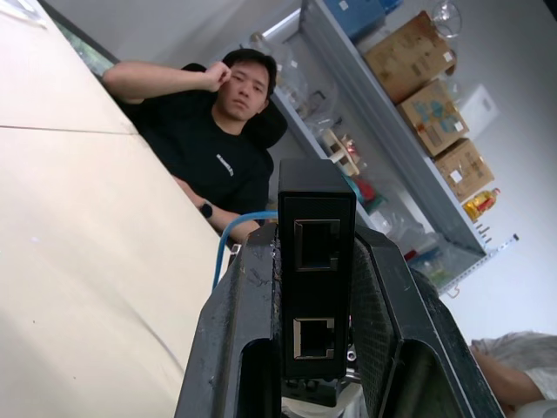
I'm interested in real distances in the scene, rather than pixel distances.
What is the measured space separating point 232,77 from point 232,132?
173 mm

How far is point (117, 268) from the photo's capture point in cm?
31.9

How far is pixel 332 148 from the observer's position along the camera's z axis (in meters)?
1.610

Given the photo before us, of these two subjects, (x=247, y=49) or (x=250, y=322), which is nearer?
(x=250, y=322)

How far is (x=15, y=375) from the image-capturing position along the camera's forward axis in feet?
0.589

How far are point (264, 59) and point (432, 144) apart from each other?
34.42 inches

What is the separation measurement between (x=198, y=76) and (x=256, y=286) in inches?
39.99

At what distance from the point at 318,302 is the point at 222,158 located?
102.0 centimetres

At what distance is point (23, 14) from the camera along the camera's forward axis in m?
0.529

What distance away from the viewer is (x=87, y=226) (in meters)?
0.321

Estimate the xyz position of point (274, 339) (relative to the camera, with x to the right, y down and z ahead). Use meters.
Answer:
(-0.001, 0.023, 0.060)

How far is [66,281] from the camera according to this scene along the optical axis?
0.830 ft

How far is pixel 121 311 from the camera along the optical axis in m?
0.286

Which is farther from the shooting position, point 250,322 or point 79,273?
point 79,273

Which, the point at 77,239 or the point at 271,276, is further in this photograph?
the point at 77,239

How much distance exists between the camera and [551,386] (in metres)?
0.875

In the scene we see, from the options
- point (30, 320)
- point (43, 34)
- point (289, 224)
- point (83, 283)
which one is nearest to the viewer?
point (289, 224)

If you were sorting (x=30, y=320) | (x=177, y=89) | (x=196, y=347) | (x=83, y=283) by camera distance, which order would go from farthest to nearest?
(x=177, y=89) > (x=83, y=283) > (x=30, y=320) > (x=196, y=347)

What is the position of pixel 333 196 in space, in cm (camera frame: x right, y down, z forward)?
(1.4, -0.3, 8.5)

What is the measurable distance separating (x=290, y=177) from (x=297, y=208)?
14 millimetres

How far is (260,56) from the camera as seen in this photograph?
108.5 centimetres

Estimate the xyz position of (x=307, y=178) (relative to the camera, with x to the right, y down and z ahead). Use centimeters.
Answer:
(0.8, -0.8, 9.6)

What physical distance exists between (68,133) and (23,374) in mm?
309
